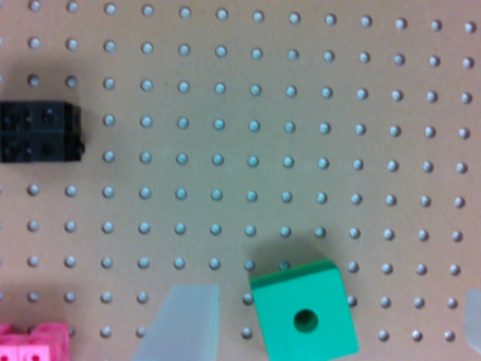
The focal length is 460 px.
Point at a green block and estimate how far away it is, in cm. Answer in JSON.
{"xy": [301, 303], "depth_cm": 30.6}
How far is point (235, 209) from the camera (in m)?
0.331
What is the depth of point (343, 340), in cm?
31.0
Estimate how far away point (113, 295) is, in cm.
33.0
